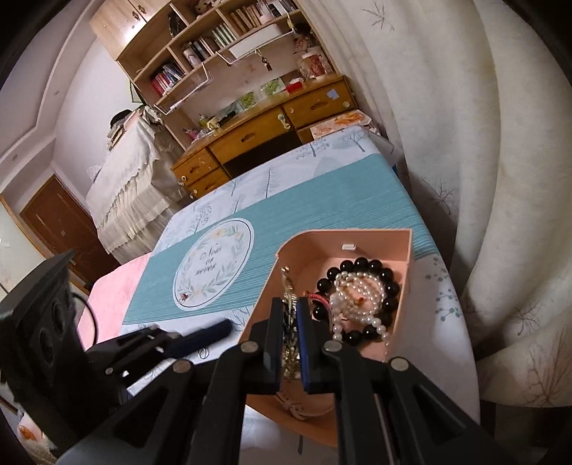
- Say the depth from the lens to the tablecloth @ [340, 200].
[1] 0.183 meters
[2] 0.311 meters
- [2] 0.311 meters
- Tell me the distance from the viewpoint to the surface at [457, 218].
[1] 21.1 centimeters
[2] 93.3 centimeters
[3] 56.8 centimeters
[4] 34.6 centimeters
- [4] 34.6 centimeters
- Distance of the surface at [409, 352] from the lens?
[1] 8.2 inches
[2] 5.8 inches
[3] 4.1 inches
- [2] 5.8 inches
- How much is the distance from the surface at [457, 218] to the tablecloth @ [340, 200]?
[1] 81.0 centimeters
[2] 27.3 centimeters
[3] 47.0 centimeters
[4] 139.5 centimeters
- [2] 27.3 centimeters
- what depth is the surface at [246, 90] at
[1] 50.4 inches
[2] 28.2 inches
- [1] 50.4 inches
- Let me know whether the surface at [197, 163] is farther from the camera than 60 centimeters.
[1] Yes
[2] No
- [1] Yes
